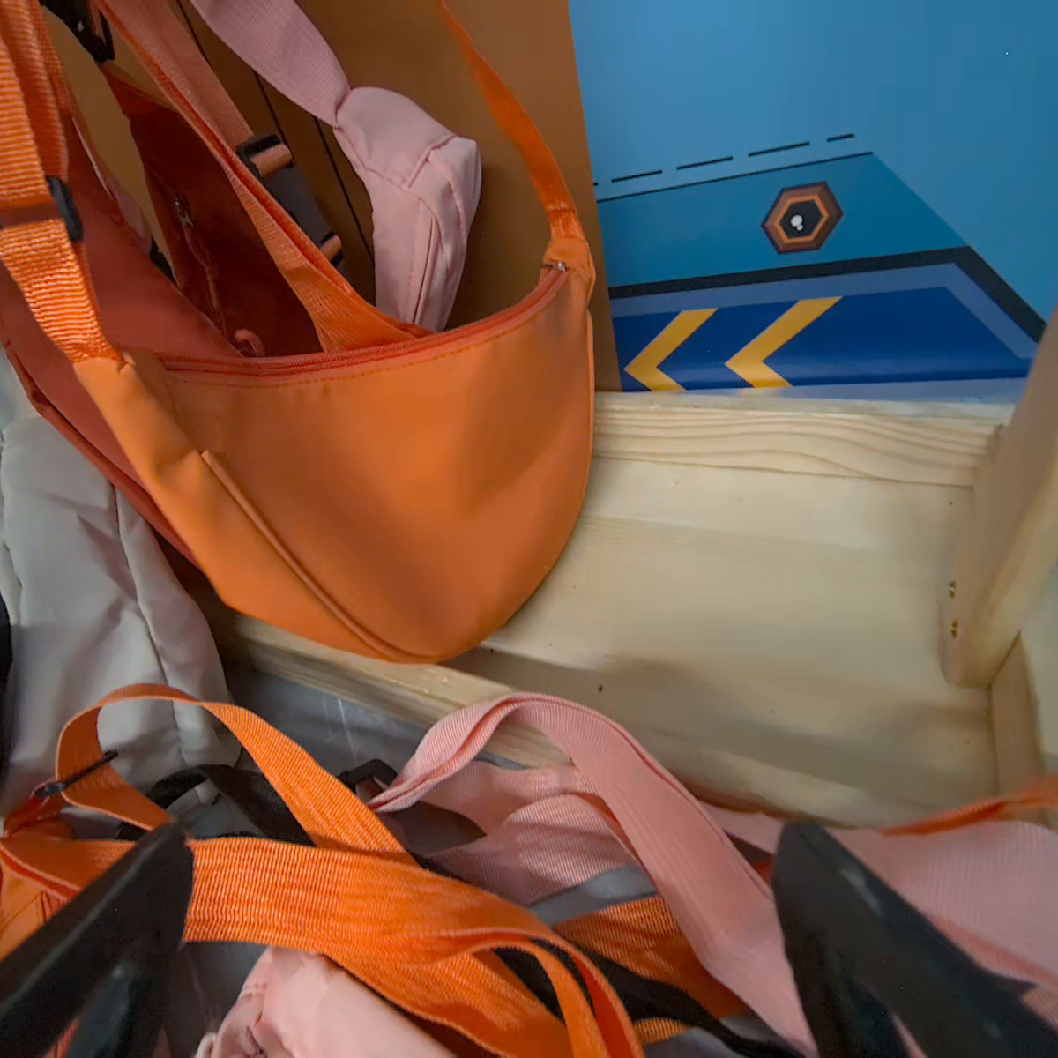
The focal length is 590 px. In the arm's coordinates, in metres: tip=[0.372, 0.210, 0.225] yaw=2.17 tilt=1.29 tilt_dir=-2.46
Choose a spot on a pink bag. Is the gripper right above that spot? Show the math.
Pink bag: pixel (416, 163)
Where the gripper would land: (608, 1016)
Offset right in the image ≈ -0.039 m
Offset up in the image ≈ 0.347 m
Image right, in the arm's axes = (cos(yaw), sin(yaw)) = (cos(2.17), sin(2.17)) = (-0.564, 0.826)
Image up, in the arm's axes = (-sin(yaw), cos(yaw)) = (-0.826, -0.564)
Move = offset right · image right + offset up · image up = -0.039 · (-0.564, 0.826) + 0.347 · (-0.826, -0.564) = (-0.265, -0.228) m
Goal = tip + move = (0.372, 0.210) + (-0.265, -0.228) = (0.107, -0.018) m
Distance to move = √((-0.265)² + (-0.228)²) = 0.350 m
Lined up (within 0.02 m)? 0.350 ≥ 0.02, so no
